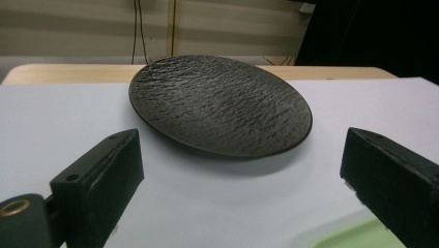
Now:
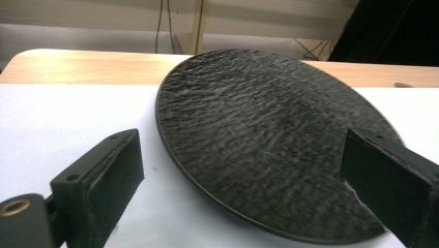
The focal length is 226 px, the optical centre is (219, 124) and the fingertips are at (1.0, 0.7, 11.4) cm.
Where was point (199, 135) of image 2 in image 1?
[162, 108]
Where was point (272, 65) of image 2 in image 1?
[221, 65]
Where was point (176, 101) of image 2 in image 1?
[145, 88]
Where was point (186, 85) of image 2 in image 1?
[152, 79]
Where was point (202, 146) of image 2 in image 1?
[163, 114]
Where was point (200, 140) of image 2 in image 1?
[162, 111]
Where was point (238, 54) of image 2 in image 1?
[193, 58]
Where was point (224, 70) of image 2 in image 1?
[182, 70]
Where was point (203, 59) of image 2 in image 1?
[165, 62]
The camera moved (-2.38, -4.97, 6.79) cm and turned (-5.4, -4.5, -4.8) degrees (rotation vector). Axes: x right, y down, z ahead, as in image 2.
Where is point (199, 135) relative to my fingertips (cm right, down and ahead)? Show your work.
Same point in image 1: (162, 108)
Lens distortion: small
Without the rotation = (162, 108) rotated by (5.4, 4.5, 4.8) degrees = (182, 83)
Shift in y = 83 − 135 = -52 px
Pixels from centre = 83 − 124 = -41 px
Depth = (focal length × move down − pixels from centre × move ahead) / shift = (226 × (-4.97) − (-41) × 6.79) / (-52) = (-1123.22 − (-278.39)) / (-52) = -844.83 / (-52) = 16.2 cm
Right of the camera = (x − centre x) × depth / focal length = (199 − 219) × 16.2 / 226 = -1.4 cm
Down from the camera = (y − centre y) × depth / focal length = (135 − 124) × 16.2 / 226 = 0.8 cm
Offset = (right, down, depth) − fingertips = (-1.4, 0.8, 16.2) − (1.0, 0.7, 11.4) = (-2.4, 0.1, 4.8) cm
Between the fingers? no
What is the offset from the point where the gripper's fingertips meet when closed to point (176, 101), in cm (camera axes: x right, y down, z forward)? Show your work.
Same point in image 1: (145, 88)
Lens distortion: small
Without the rotation = (145, 88) rotated by (5.4, 4.5, 4.8) degrees = (167, 61)
Shift in y = 61 − 101 = -40 px
Pixels from centre = 61 − 124 = -63 px
Depth = (focal length × move down − pixels from centre × move ahead) / shift = (226 × (-4.97) − (-63) × 6.79) / (-40) = (-1123.22 − (-427.77)) / (-40) = -695.45 / (-40) = 17.4 cm
Right of the camera = (x − centre x) × depth / focal length = (176 − 219) × 17.4 / 226 = -3.3 cm
Down from the camera = (y − centre y) × depth / focal length = (101 − 124) × 17.4 / 226 = -1.8 cm
Offset = (right, down, depth) − fingertips = (-3.3, -1.8, 17.4) − (1.0, 0.7, 11.4) = (-4.3, -2.5, 6.0) cm
Between the fingers? no
